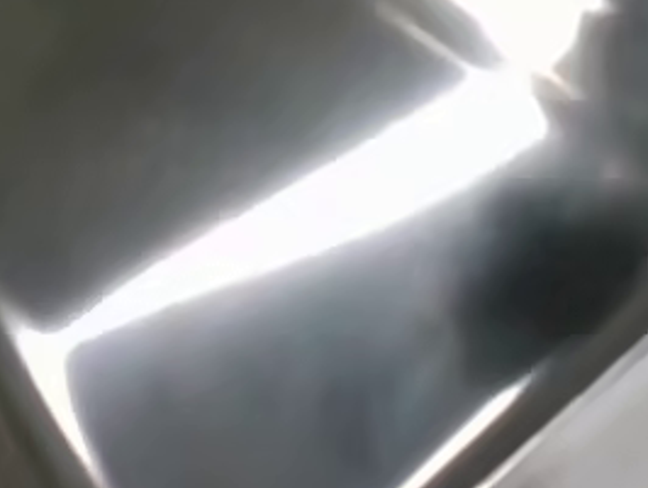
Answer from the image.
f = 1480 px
- Point (247,481) is how far from the camera?
A: 10.9 in
B: 2.9 in
C: 5.6 in
D: 1.5 in
- C
- Depth comparison between point (386,450) and point (6,323): which is farther?
A: point (6,323)
B: point (386,450)
- A
- Between point (10,37) and point (576,440), what's closest to the camera?
A: point (576,440)
B: point (10,37)
- A
- I want to know how far the shiny pan located at (286,289) is from the camera.
A: 5.8 in
B: 9.9 in
- A
